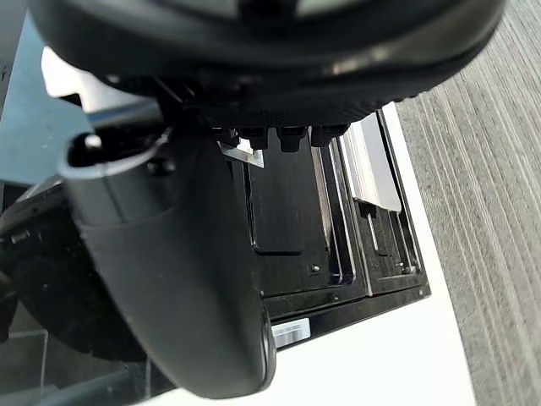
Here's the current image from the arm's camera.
Find the depth of the surface at x=244, y=232. Answer in meters.

0.073 meters

Camera distance of the surface at x=193, y=51 (meters)?

0.043 meters

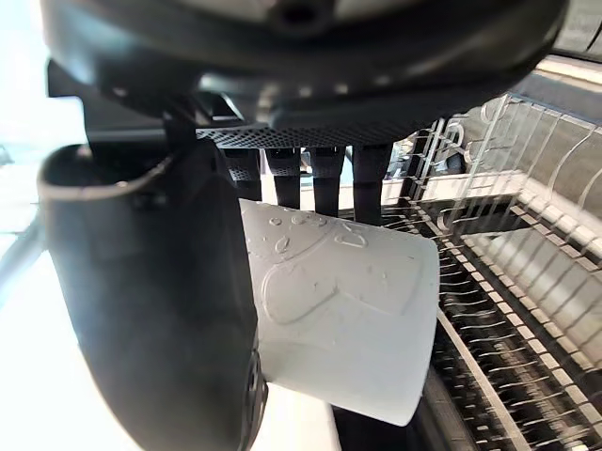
Find the depth of the surface at x=50, y=183. Answer in meters.

0.041 meters

Camera distance of the surface at x=273, y=380 (meters)?

0.079 meters

